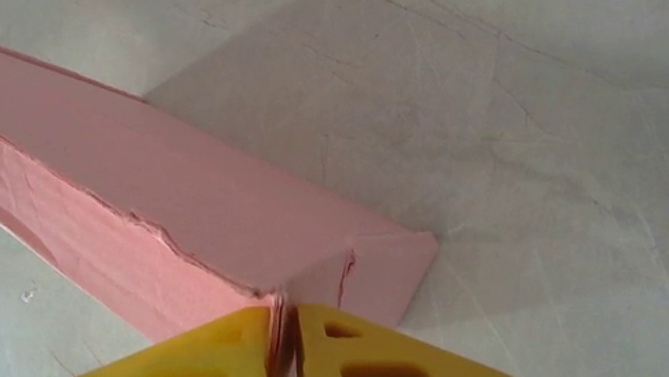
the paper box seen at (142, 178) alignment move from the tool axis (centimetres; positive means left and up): (3, 0)
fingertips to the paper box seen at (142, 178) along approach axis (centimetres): 4
